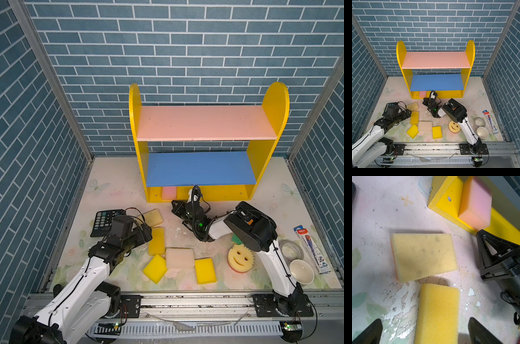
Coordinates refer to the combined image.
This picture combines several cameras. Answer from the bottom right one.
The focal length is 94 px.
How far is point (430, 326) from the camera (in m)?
0.142
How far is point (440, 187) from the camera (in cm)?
15.5
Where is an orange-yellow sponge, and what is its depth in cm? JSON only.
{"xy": [437, 314], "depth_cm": 15.0}
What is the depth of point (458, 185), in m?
0.227
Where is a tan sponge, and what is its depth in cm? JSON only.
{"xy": [424, 255], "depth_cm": 15.7}
